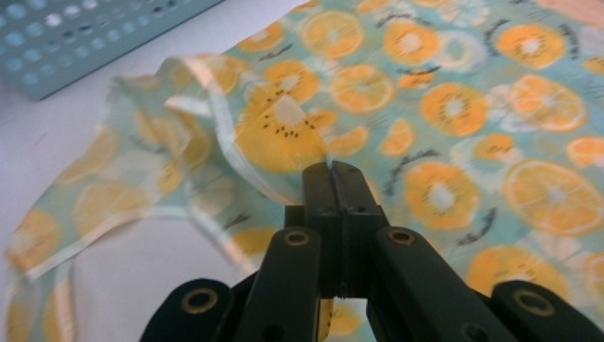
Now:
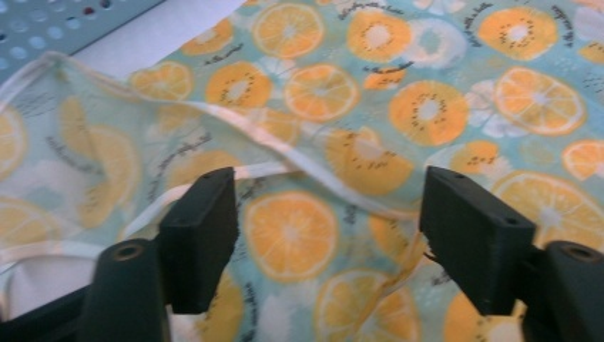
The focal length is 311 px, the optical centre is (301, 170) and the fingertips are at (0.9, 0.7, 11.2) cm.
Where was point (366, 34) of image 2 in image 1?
[400, 41]
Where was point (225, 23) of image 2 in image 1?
[276, 26]
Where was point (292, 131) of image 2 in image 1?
[339, 120]
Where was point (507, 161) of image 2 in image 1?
[520, 151]
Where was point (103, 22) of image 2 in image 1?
[166, 20]
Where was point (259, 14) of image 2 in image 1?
[307, 20]
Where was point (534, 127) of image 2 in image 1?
[544, 124]
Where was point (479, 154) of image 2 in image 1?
[497, 144]
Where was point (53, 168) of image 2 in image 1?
[136, 155]
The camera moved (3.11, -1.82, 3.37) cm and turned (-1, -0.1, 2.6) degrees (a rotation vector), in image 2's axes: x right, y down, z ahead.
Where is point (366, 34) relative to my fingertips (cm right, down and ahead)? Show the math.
Same point in image 1: (400, 41)
Lens distortion: small
Corrected for the turn = (400, 41) rotated by (1, 0.1, -2.6) degrees = (395, 30)
Parallax in x = 395 − 366 = 29 px
Pixels from centre = 395 − 301 = 94 px
Depth = (focal length × move right − pixels from centre × move ahead) / parallax = (311 × 3.11 − 94 × 3.37) / 29 = (967.21 − 316.78) / 29 = 650.43 / 29 = 22.4 cm
Right of the camera = (x − centre x) × depth / focal length = (366 − 301) × 22.4 / 311 = 4.7 cm
Down from the camera = (y − centre y) × depth / focal length = (34 − 170) × 22.4 / 311 = -9.8 cm
From the fingertips = (right, down, depth) − fingertips = (4.7, -9.8, 22.4) − (0.9, 0.7, 11.2) = (3.8, -10.5, 11.2) cm
Is that point where the fingertips would close? no
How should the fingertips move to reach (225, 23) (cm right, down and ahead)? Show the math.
Same point in image 1: (276, 26)
Lens distortion: small
Corrected for the turn = (276, 26) rotated by (1, 0.1, -2.6) degrees = (270, 21)
Parallax in x = 270 − 225 = 45 px
Pixels from centre = 270 − 301 = -31 px
Depth = (focal length × move right − pixels from centre × move ahead) / parallax = (311 × 3.11 − (-31) × 3.37) / 45 = (967.21 − (-104.47)) / 45 = 1071.68 / 45 = 23.8 cm
Right of the camera ≈ -5.8 cm
Down from the camera ≈ -11.4 cm
From the fingertips = (right, down, depth) − fingertips = (-5.8, -11.4, 23.8) − (0.9, 0.7, 11.2) = (-6.7, -12.1, 12.6) cm
Is that point where the fingertips would close? no
